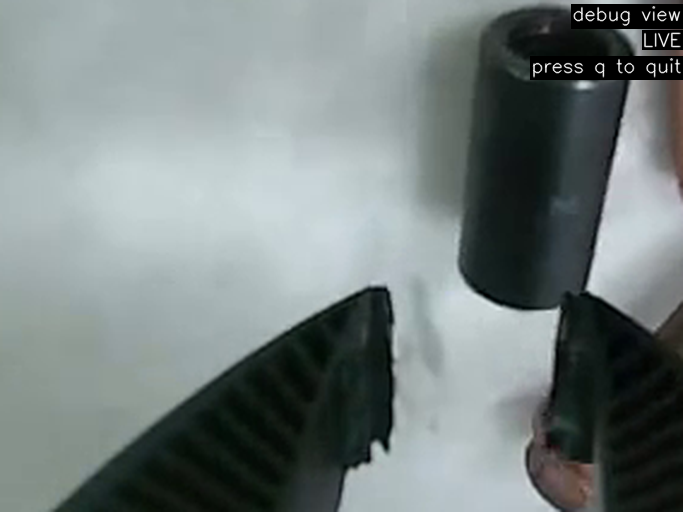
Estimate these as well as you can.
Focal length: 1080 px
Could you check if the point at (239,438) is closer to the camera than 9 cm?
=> No
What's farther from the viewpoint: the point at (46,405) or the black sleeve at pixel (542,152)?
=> The point at (46,405)
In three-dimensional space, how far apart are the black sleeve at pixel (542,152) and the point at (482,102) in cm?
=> 1.0 cm
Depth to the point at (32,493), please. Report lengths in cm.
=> 18.7 cm
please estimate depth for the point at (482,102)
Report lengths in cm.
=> 13.3 cm
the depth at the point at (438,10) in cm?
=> 13.6 cm
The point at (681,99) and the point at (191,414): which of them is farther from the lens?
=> The point at (681,99)
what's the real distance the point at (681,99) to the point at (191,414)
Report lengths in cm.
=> 7.4 cm
